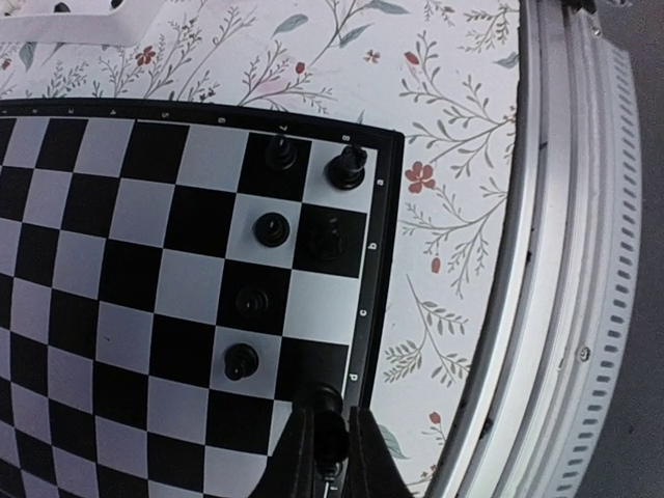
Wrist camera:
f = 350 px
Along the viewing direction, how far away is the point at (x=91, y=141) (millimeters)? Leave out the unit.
157
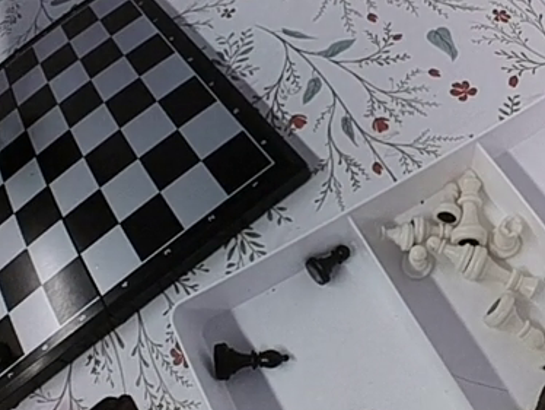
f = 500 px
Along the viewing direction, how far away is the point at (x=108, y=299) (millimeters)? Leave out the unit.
272
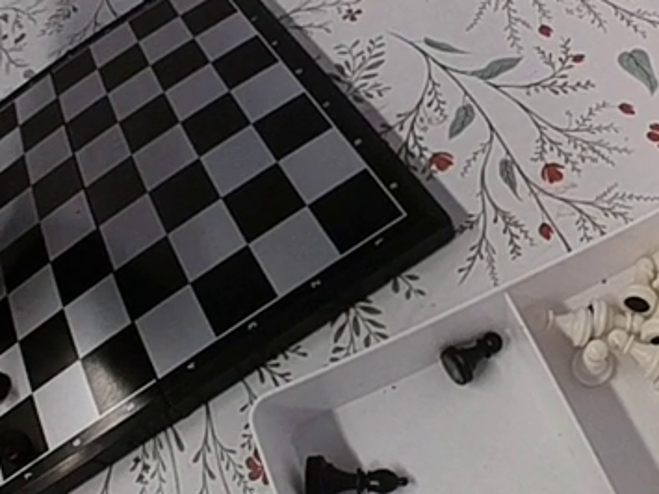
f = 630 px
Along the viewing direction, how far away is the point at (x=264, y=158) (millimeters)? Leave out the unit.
303
